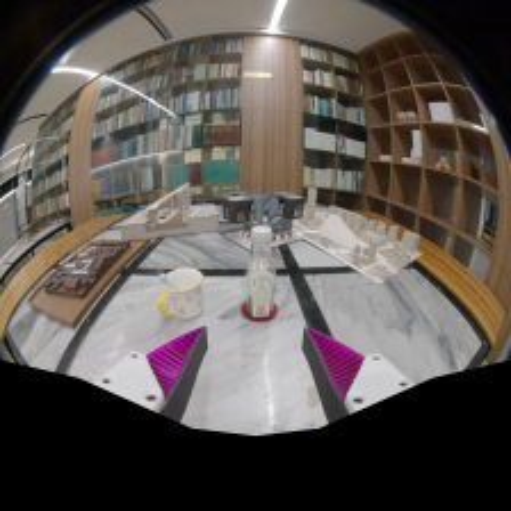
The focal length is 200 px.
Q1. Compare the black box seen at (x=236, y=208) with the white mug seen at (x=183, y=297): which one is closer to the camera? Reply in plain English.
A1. Looking at the black box seen at (x=236, y=208) and the white mug seen at (x=183, y=297), the camera sits closer to the white mug.

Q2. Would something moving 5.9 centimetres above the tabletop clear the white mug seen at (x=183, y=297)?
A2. Nope.

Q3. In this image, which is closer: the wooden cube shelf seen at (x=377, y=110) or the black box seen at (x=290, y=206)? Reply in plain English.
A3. Of the wooden cube shelf seen at (x=377, y=110) and the black box seen at (x=290, y=206), the camera is closer to the black box.

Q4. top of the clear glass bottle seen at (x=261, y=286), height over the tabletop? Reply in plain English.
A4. The top of the clear glass bottle seen at (x=261, y=286) is 14.4 centimetres above the tabletop.

